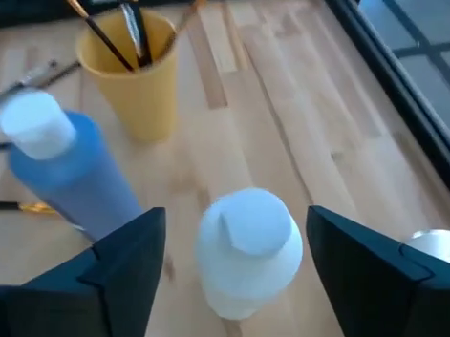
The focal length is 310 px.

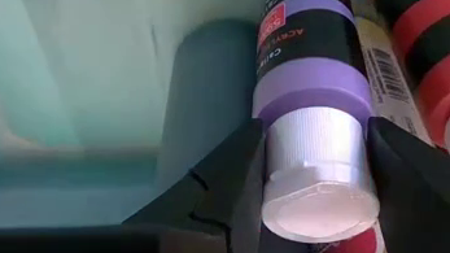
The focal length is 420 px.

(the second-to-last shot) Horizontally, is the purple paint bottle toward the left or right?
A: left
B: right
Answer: A
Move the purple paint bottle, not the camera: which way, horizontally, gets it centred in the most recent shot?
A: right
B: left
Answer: B
